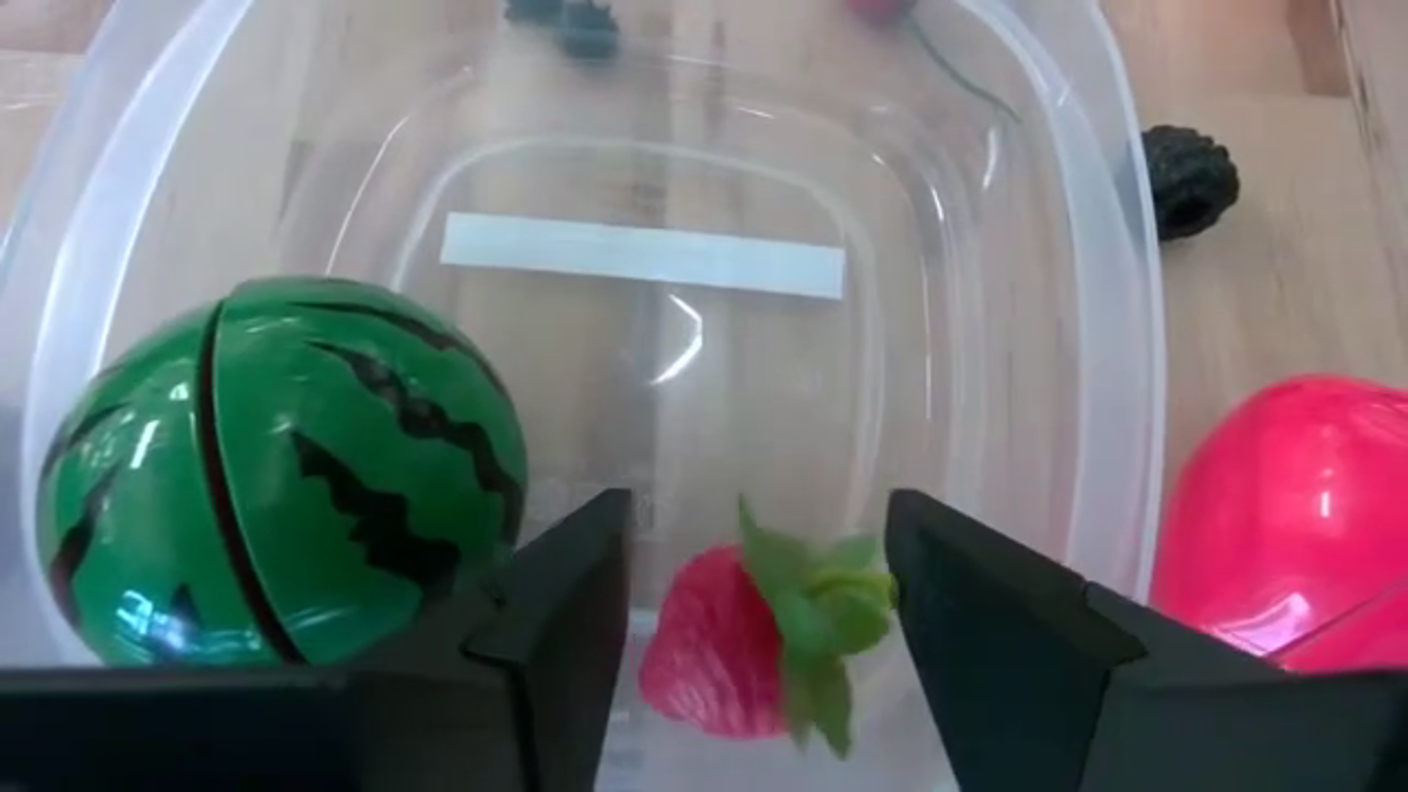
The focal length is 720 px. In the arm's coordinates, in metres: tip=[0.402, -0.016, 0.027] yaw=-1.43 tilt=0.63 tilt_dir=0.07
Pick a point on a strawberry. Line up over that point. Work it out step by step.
Strawberry: pixel (749, 645)
Spot straight below the gripper: (765, 534)
Offset right in the picture ≈ -0.004 m
Offset up in the picture ≈ -0.019 m
Picture right, in the arm's axes = (cos(yaw), sin(yaw)) = (cos(-1.43), sin(-1.43)) = (0.140, -0.990)
Picture up, in the arm's axes = (-sin(yaw), cos(yaw)) = (0.990, 0.140)
Move = offset right × picture right + offset up × picture up = -0.004 × (0.140, -0.990) + (-0.019) × (0.990, 0.140) = (-0.019, 0.001) m
Target = tip + move = (0.402, -0.016) + (-0.019, 0.001) = (0.383, -0.015) m
Distance to move = √((-0.019)² + 0.001²) = 0.019 m
Lined up already (within 0.02 m)? 0.019 < 0.02, so yes
